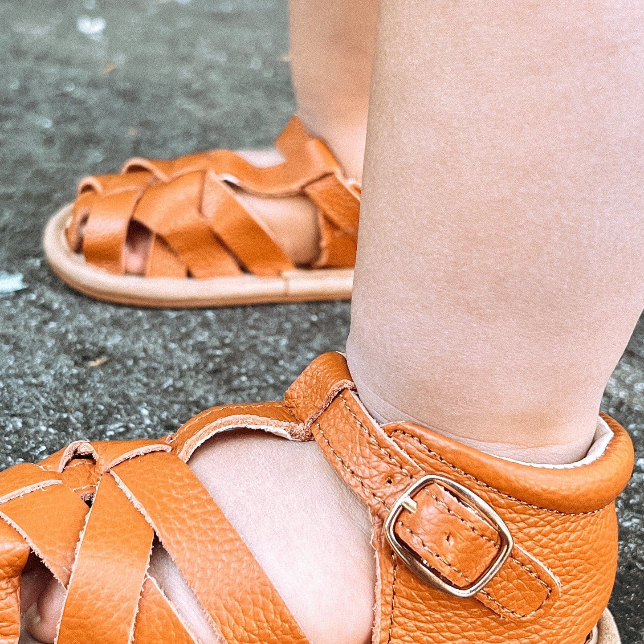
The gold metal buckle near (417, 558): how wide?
1.8 centimeters
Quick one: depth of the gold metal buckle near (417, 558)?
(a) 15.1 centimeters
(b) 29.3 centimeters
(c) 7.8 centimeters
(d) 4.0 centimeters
(b)
